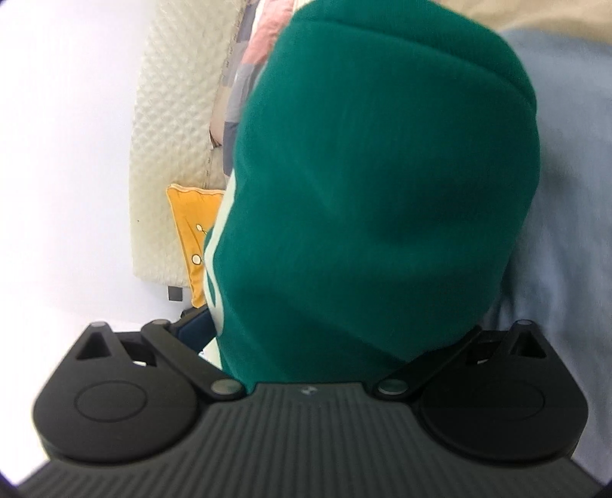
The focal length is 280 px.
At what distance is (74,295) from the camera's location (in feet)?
4.122

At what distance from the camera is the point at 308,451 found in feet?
0.133

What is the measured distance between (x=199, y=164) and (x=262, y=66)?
0.555 metres

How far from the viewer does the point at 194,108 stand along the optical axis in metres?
0.941

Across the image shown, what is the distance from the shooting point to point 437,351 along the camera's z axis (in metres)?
0.071

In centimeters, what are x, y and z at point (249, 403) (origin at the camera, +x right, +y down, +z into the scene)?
(-1.3, 3.6, 5.2)

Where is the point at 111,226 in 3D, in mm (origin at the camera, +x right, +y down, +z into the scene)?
(-996, -48, 1161)

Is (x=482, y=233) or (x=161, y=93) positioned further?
(x=161, y=93)

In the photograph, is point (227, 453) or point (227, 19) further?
point (227, 19)

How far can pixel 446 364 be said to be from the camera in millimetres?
64

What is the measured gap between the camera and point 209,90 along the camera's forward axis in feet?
2.996

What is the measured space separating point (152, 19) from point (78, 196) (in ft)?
2.889

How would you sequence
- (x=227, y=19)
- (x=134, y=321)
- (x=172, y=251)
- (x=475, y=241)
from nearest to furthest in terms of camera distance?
1. (x=475, y=241)
2. (x=227, y=19)
3. (x=172, y=251)
4. (x=134, y=321)

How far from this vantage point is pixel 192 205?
1.023 meters

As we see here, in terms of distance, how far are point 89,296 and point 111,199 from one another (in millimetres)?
697

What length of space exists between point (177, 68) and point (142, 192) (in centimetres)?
54.6

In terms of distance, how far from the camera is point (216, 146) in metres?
1.031

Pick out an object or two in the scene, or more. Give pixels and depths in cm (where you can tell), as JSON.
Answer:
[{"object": "orange cushion", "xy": [195, 233], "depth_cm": 106.5}, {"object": "green garment", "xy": [382, 183]}]
